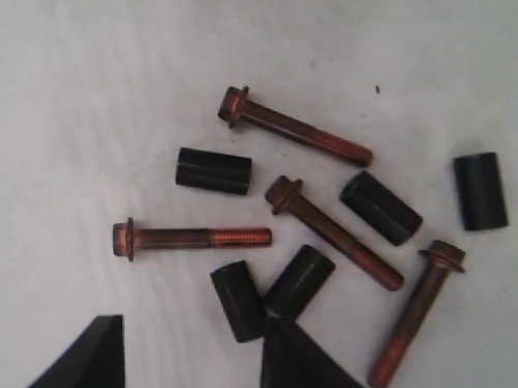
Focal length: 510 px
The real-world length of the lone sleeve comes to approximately 1.4 inches.
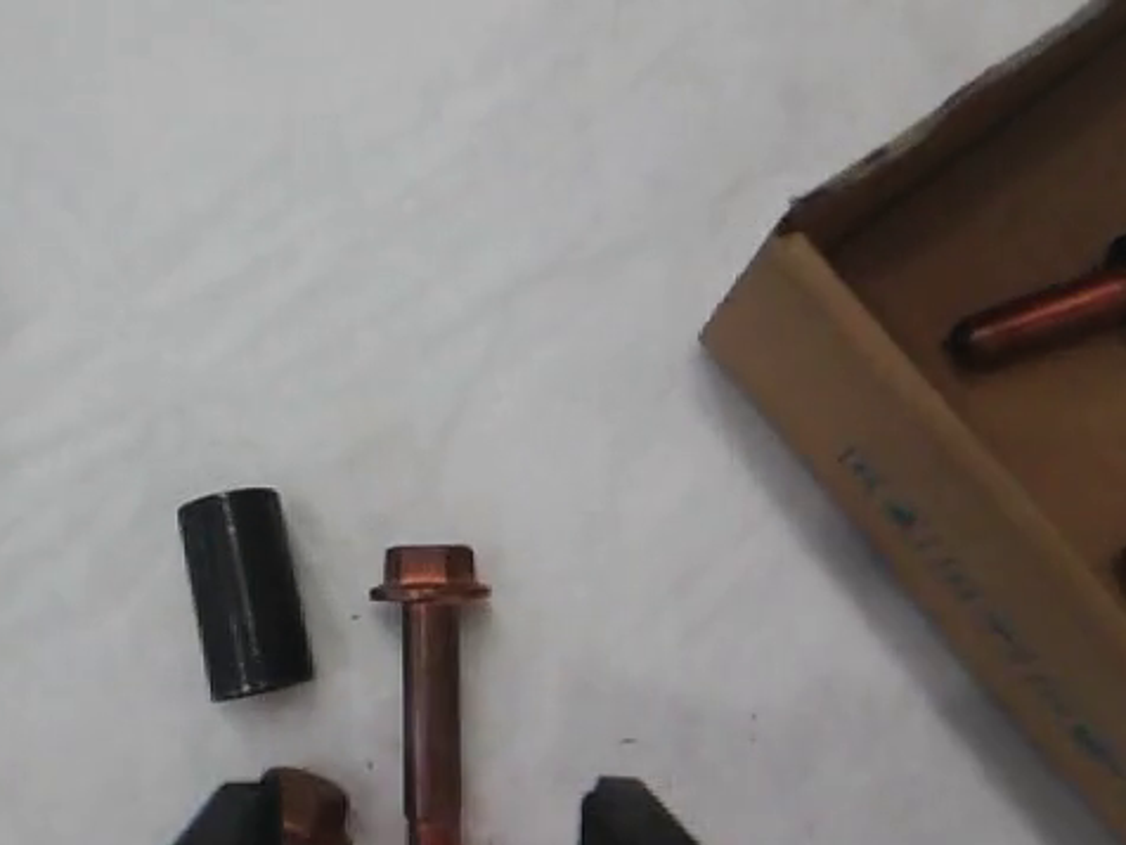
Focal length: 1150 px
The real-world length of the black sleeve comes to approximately 1.3 inches.
